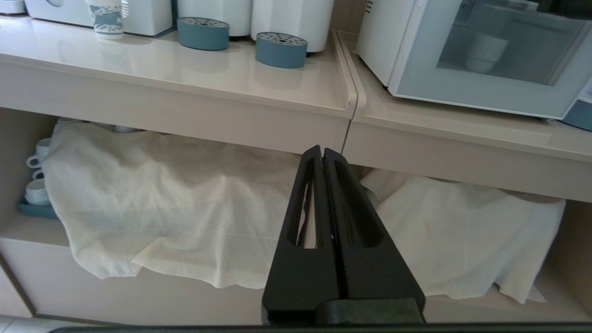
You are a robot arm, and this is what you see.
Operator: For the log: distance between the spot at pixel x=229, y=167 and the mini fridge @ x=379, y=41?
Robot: 47.4cm
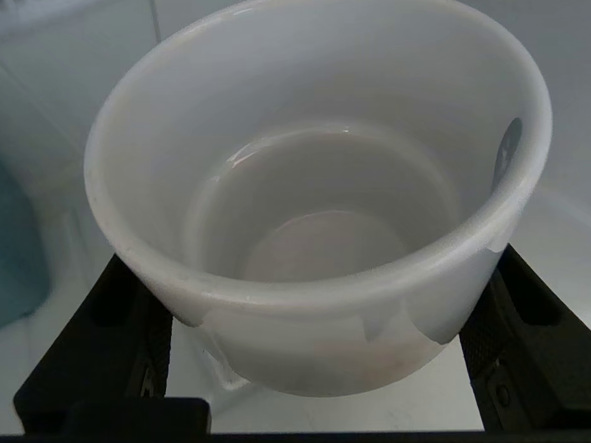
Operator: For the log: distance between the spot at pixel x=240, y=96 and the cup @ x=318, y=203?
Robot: 4.1cm
